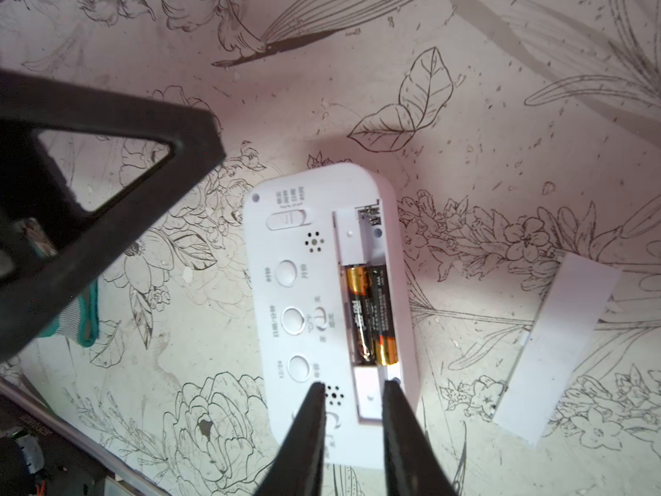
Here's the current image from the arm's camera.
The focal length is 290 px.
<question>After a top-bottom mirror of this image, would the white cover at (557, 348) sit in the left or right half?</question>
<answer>Right.</answer>
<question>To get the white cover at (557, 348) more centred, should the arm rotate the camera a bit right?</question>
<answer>Yes.</answer>
